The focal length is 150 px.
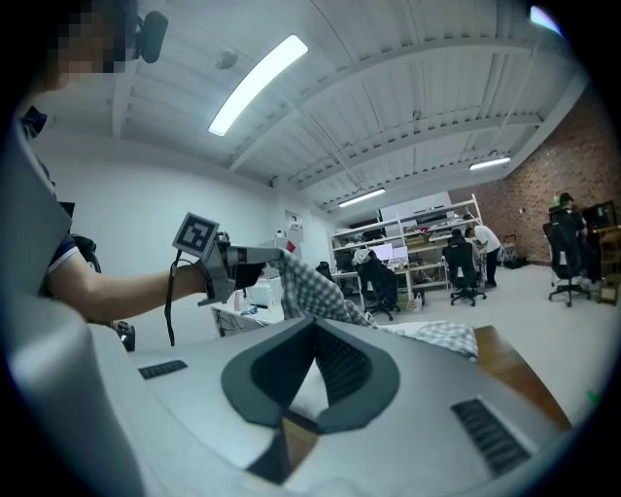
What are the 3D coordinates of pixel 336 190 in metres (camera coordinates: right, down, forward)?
(0.691, -1.542, 3.674)

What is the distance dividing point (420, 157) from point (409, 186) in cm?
115.7

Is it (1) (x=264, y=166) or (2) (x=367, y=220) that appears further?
(2) (x=367, y=220)

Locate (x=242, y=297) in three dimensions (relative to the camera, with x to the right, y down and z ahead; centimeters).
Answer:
(-61.5, 44.0, 122.2)

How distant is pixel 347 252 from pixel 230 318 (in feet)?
12.131

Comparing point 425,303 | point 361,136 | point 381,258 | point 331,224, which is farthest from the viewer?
point 331,224

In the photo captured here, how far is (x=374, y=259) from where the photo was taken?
2.201 m

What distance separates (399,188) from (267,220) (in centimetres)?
360.4

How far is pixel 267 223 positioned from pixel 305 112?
1779 millimetres

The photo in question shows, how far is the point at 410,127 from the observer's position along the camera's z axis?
1.616 meters

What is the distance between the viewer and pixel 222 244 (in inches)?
8.79

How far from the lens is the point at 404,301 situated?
2572 mm

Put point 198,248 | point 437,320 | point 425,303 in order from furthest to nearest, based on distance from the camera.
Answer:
point 425,303, point 437,320, point 198,248

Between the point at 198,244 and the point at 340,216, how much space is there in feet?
15.556

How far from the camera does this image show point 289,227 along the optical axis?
103.67 inches

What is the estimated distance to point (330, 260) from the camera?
13.570 feet

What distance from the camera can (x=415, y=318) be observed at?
1798mm

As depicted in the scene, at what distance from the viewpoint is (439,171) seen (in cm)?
264.5

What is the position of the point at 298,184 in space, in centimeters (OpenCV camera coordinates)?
(-26.0, -142.3, 308.1)

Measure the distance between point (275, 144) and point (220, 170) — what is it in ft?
3.053

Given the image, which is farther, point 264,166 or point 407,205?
point 407,205

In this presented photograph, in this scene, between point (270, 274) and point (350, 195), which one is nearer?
point (270, 274)

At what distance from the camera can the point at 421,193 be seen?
3.275 meters
